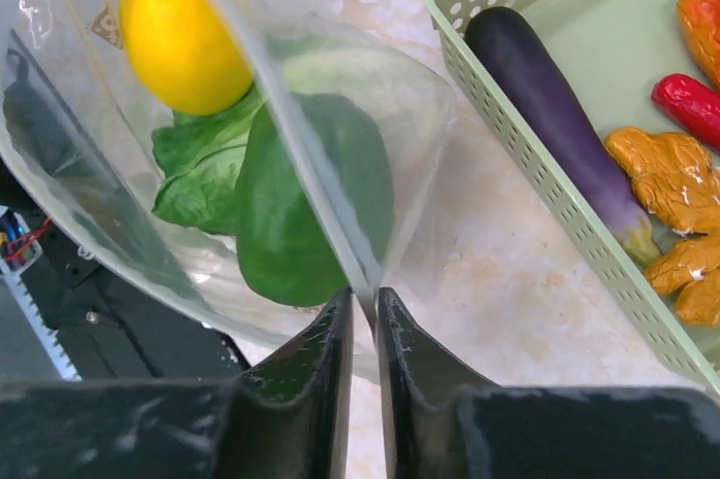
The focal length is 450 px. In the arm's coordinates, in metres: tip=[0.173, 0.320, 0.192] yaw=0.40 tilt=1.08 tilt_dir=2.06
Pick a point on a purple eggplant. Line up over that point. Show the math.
Purple eggplant: at (503, 41)
Spot straight below the gripper: (413, 312)
Gap right in the image ~ 0.067 m
Gap up in the image ~ 0.171 m
Image right, in the arm's axes = (cos(yaw), sin(yaw)) = (cos(0.40), sin(0.40)) = (0.921, 0.389)
Image up, in the arm's axes = (-sin(yaw), cos(yaw)) = (-0.389, 0.921)
Move = gap right * image right + gap up * image up = 0.067 * (0.921, 0.389) + 0.171 * (-0.389, 0.921) = (-0.005, 0.184) m
Goal = tip + move = (0.173, 0.320) + (-0.005, 0.184) = (0.168, 0.504) m
Distance to move = sqrt((-0.005)**2 + 0.184**2) = 0.184 m
Lined up already (within 0.02 m)? 0.184 >= 0.02, so no
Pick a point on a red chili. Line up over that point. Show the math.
Red chili: at (710, 117)
Spot straight below the gripper: (413, 312)
Gap right in the image ~ 0.193 m
Gap up in the image ~ 0.118 m
Image right, in the arm's axes = (cos(yaw), sin(yaw)) = (cos(0.40), sin(0.40)) = (0.921, 0.389)
Image up, in the arm's axes = (-sin(yaw), cos(yaw)) = (-0.389, 0.921)
Move = gap right * image right + gap up * image up = 0.193 * (0.921, 0.389) + 0.118 * (-0.389, 0.921) = (0.132, 0.184) m
Goal = tip + move = (0.173, 0.320) + (0.132, 0.184) = (0.305, 0.504) m
Distance to move = sqrt(0.132**2 + 0.184**2) = 0.226 m
Lined up already (within 0.02 m)? 0.226 >= 0.02, so no
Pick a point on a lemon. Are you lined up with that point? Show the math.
Lemon: at (187, 61)
Spot straight below the gripper: (413, 312)
Gap right in the image ~ -0.076 m
Gap up in the image ~ 0.097 m
Image right, in the arm's axes = (cos(yaw), sin(yaw)) = (cos(0.40), sin(0.40)) = (0.921, 0.389)
Image up, in the arm's axes = (-sin(yaw), cos(yaw)) = (-0.389, 0.921)
Move = gap right * image right + gap up * image up = -0.076 * (0.921, 0.389) + 0.097 * (-0.389, 0.921) = (-0.108, 0.060) m
Goal = tip + move = (0.173, 0.320) + (-0.108, 0.060) = (0.065, 0.380) m
Distance to move = sqrt((-0.108)**2 + 0.060**2) = 0.124 m
Lined up (within 0.02 m)? 0.124 >= 0.02, so no
